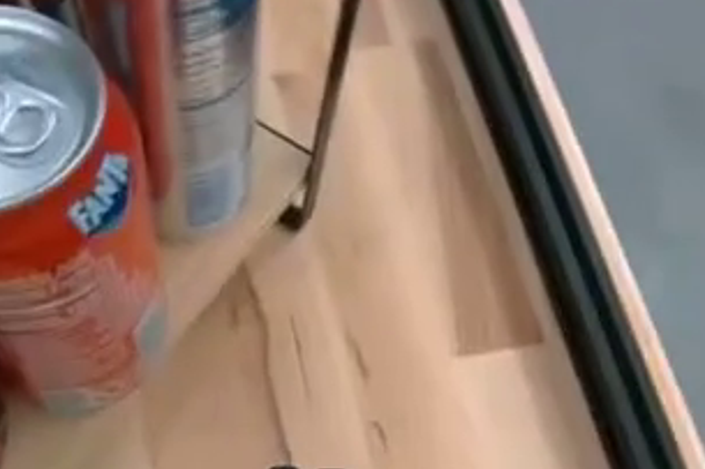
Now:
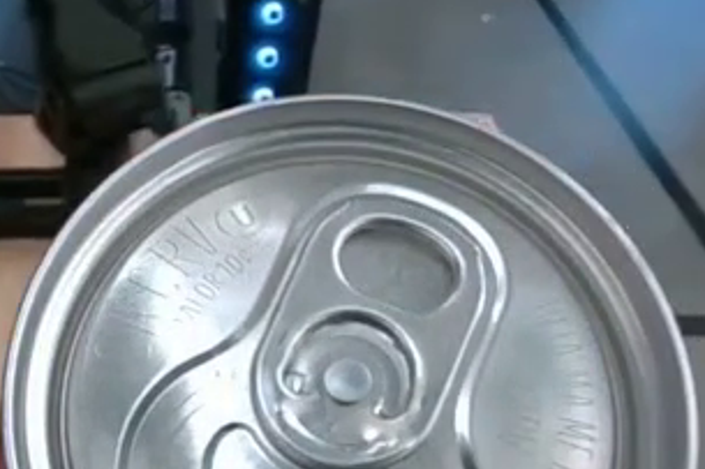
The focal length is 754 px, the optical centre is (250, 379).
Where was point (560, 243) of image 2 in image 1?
moved
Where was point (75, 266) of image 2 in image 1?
moved
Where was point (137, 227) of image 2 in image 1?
moved
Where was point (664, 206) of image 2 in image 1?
out of view
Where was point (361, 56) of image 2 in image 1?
out of view
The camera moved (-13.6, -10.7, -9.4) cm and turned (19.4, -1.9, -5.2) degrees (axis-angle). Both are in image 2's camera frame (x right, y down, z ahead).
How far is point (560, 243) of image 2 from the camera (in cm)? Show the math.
Same point in image 1: it moved, so can't triangulate
Estimated depth: about 6.9 cm
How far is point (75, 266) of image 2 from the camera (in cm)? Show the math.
Same point in image 1: it moved, so can't triangulate
Estimated depth: about 6.6 cm
